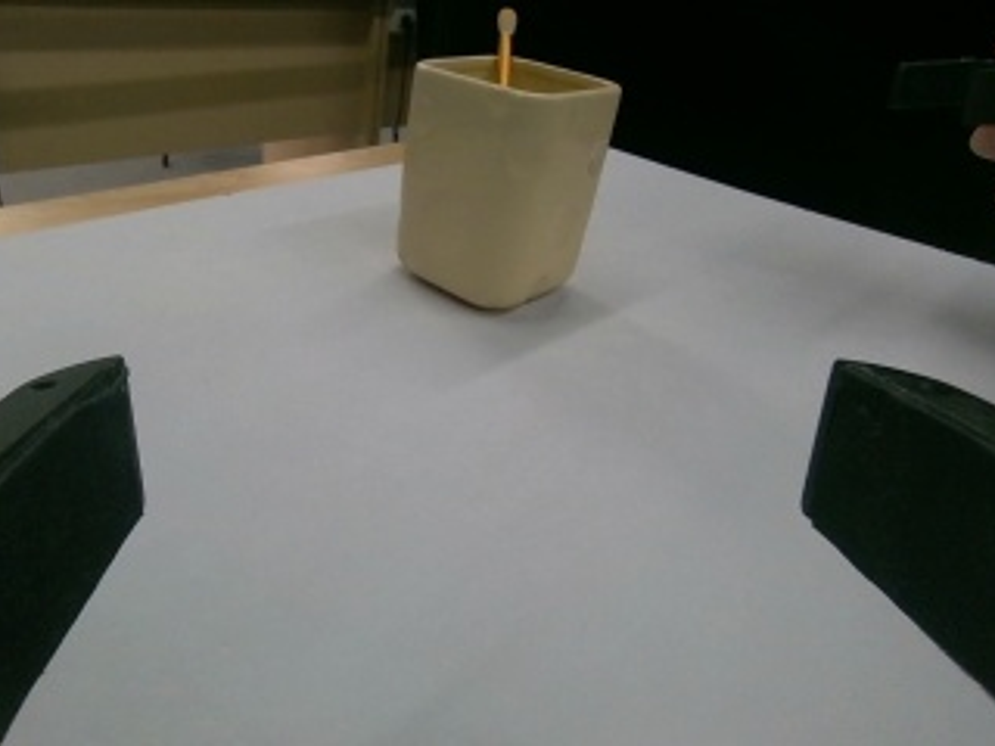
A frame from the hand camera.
Tell me the width of the cup in the real world. (Unit: centimetres) Tell me briefly. The cup is roughly 10.0cm across.
